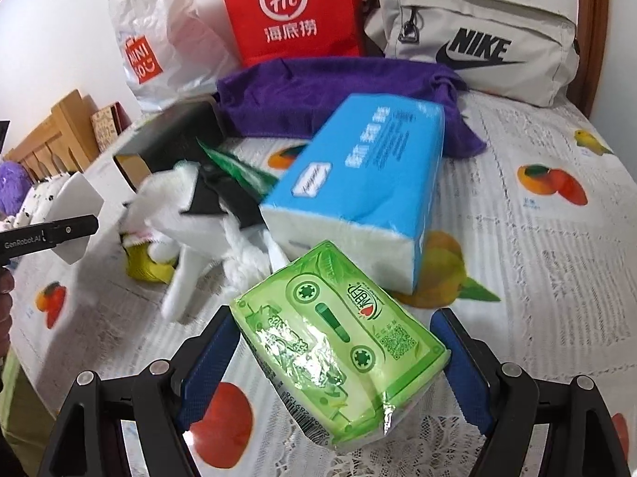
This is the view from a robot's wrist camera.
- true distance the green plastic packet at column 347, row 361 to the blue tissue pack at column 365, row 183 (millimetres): 94
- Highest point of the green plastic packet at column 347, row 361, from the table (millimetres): 62
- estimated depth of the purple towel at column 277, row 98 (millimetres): 384
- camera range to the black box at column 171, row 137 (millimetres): 247
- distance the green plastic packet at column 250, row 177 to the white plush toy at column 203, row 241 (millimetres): 67
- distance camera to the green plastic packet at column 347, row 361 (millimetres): 90
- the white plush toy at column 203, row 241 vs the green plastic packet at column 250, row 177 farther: green plastic packet
